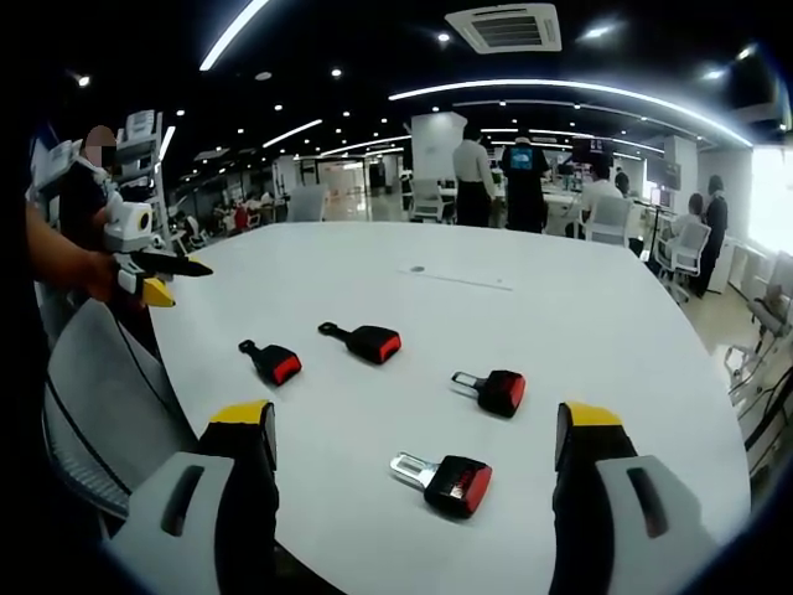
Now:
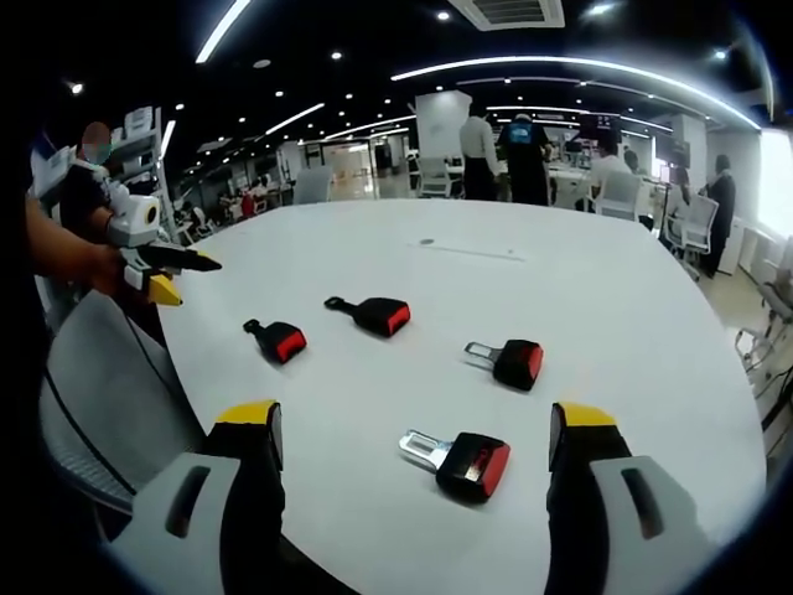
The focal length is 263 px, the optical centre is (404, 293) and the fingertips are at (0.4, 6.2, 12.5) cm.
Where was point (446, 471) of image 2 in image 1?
[434, 489]
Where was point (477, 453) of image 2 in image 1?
[461, 474]
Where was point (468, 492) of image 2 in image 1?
[454, 509]
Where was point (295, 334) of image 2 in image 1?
[291, 358]
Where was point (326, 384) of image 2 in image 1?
[320, 408]
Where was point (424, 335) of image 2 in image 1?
[413, 363]
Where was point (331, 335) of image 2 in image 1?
[325, 360]
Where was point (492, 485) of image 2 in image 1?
[475, 502]
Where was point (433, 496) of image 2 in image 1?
[420, 512]
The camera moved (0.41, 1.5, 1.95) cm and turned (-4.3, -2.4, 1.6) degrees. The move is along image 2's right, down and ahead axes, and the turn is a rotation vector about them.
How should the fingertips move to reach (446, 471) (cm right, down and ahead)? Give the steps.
In image 1: (434, 489)
Lens distortion: too large to triangulate
Depth by eye ≈ 15.9 cm
Right of the camera ≈ 3.1 cm
Down from the camera ≈ 13.1 cm
Offset = (right, down, depth) - fingertips = (3.1, 13.1, 15.9) - (0.4, 6.2, 12.5) = (2.7, 6.9, 3.4) cm
Would closing now pinch that exact spot? no
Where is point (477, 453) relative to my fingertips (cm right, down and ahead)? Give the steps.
In image 1: (461, 474)
Lens distortion: too large to triangulate
Depth by eye ≈ 16.5 cm
Right of the camera ≈ 5.5 cm
Down from the camera ≈ 12.0 cm
Offset = (right, down, depth) - fingertips = (5.5, 12.0, 16.5) - (0.4, 6.2, 12.5) = (5.1, 5.8, 4.0) cm
Would closing now pinch that exact spot? no
